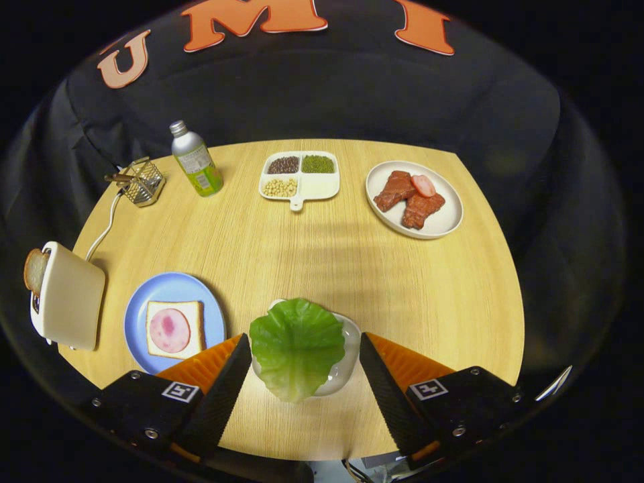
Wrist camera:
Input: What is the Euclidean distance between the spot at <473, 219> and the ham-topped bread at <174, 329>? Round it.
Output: 0.59 metres
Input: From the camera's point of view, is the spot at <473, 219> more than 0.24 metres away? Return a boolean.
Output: true
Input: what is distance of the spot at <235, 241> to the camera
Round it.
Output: 0.36 metres
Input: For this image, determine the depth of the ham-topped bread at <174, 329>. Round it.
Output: 0.24 metres
